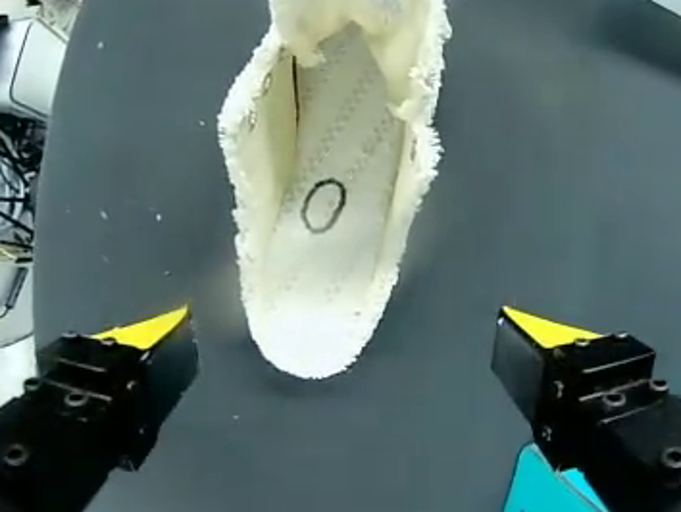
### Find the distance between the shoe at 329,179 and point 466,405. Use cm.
17.6 cm

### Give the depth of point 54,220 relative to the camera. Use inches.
9.2 in

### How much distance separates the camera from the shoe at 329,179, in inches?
9.1 in

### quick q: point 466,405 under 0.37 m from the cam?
Yes

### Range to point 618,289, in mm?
259 mm

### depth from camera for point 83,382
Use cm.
7.4 cm

